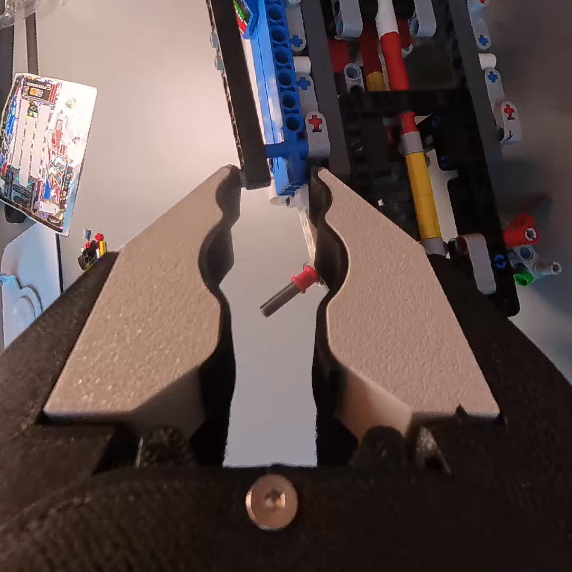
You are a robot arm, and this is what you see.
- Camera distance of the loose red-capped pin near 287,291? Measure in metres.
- 0.150 metres
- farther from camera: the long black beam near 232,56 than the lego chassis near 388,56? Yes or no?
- No
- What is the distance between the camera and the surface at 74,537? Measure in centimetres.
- 5.2 centimetres
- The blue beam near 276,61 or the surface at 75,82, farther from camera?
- The surface at 75,82
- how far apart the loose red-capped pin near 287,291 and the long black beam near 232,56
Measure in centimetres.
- 8.2 centimetres
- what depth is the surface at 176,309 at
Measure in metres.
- 0.083 metres
